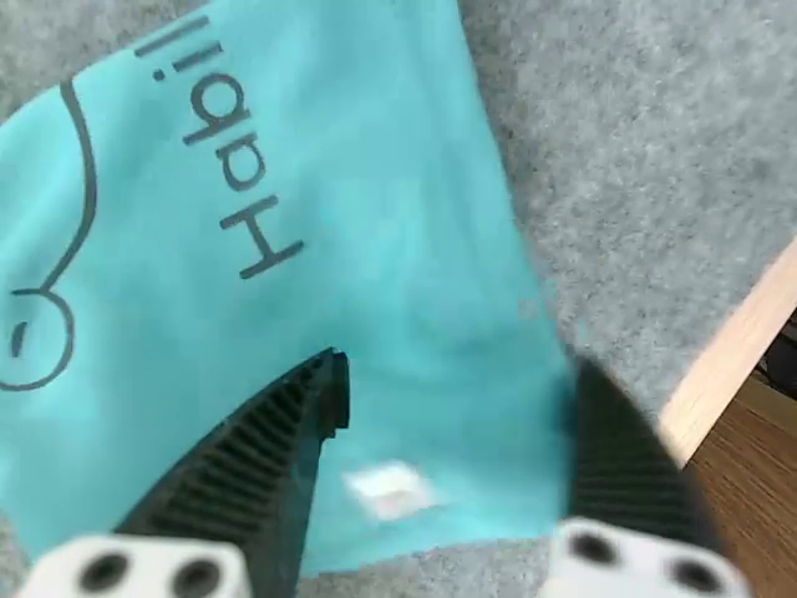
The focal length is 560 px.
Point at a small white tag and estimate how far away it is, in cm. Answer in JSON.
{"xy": [385, 488], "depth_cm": 15.7}
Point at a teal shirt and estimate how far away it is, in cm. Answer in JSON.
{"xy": [313, 249], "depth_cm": 14.3}
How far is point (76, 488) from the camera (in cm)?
14.8
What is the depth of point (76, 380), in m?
0.143
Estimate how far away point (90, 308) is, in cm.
13.9
